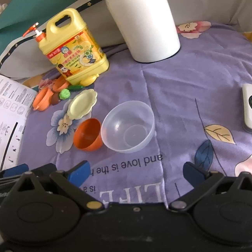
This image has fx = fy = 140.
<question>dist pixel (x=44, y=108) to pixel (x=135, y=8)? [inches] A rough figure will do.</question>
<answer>They're about 17 inches apart.</answer>
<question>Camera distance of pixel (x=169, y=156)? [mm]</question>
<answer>That's 208 millimeters.</answer>
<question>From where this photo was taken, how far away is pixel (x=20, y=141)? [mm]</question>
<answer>Estimated at 481 millimeters.</answer>
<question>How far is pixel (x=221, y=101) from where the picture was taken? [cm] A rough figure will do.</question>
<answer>That's 21 centimeters.</answer>
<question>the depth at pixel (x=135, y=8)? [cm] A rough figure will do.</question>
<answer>Approximately 24 centimeters.</answer>
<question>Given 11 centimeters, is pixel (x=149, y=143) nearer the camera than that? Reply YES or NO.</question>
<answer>NO</answer>
